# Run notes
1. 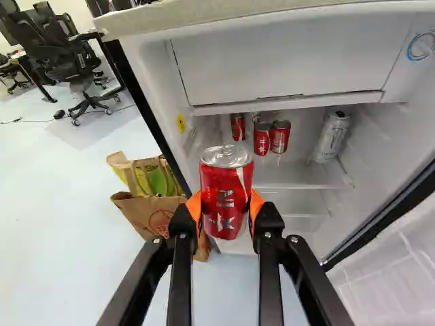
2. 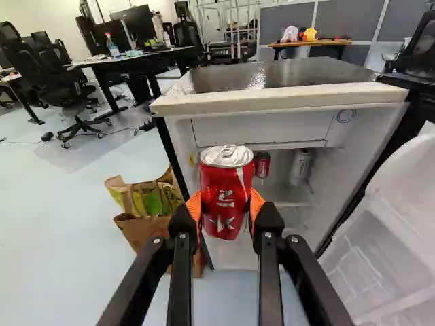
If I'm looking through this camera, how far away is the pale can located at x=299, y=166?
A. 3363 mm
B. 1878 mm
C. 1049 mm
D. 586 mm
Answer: D
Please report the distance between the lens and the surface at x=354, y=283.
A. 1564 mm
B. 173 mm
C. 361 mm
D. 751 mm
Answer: C
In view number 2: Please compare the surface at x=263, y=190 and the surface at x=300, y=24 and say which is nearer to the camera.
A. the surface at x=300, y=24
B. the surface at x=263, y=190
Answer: B
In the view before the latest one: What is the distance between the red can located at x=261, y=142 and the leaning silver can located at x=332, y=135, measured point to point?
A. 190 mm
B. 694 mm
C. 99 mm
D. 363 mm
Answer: A
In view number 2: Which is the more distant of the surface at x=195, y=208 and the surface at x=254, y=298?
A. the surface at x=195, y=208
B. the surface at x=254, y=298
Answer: B
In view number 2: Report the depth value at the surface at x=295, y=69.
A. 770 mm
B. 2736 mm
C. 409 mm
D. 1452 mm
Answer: C
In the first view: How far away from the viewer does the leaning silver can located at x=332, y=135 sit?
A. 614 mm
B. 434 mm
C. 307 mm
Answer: B
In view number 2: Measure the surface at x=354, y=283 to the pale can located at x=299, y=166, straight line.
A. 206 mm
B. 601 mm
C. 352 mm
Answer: C
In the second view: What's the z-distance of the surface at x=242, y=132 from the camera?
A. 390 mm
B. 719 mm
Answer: A
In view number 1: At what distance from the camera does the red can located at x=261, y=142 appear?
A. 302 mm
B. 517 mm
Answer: B
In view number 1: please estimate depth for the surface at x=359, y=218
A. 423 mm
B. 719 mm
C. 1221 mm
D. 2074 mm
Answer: A
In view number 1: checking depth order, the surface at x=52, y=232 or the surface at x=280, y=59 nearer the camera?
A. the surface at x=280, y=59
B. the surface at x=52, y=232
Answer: A
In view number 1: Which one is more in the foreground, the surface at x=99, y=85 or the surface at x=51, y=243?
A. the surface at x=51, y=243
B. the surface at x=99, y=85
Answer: A
